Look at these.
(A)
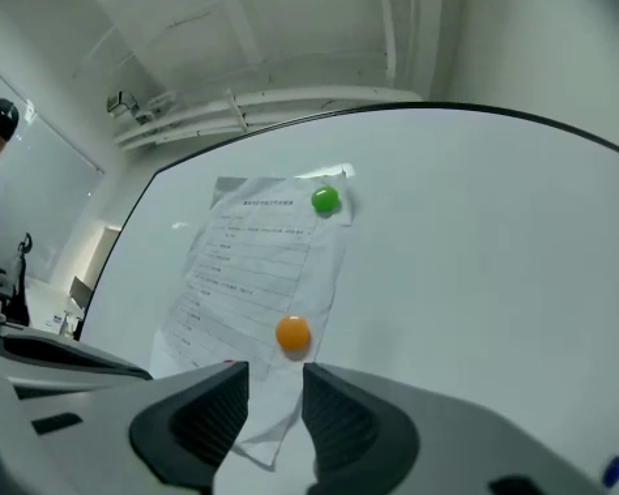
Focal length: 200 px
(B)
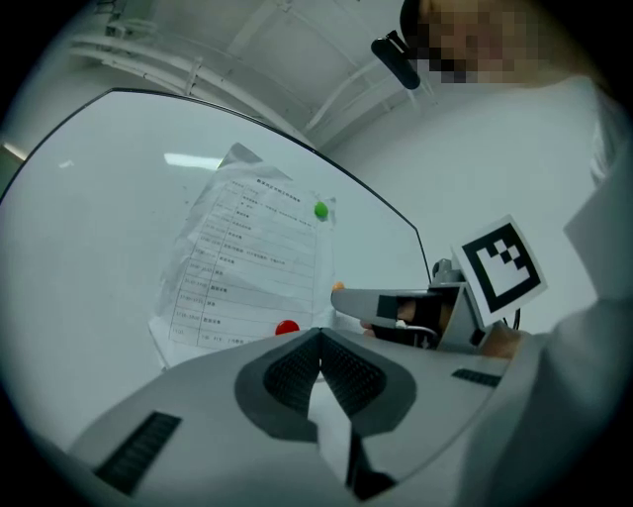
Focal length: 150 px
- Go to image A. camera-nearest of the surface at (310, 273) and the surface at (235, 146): the surface at (310, 273)
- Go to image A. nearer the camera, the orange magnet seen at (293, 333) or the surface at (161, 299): the orange magnet seen at (293, 333)
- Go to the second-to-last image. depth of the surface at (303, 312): 0.166 m
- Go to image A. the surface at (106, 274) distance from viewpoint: 0.364 m
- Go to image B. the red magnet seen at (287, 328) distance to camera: 0.153 m
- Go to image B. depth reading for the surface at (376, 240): 0.349 m
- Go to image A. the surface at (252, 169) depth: 0.303 m
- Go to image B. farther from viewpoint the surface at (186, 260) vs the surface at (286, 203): the surface at (286, 203)
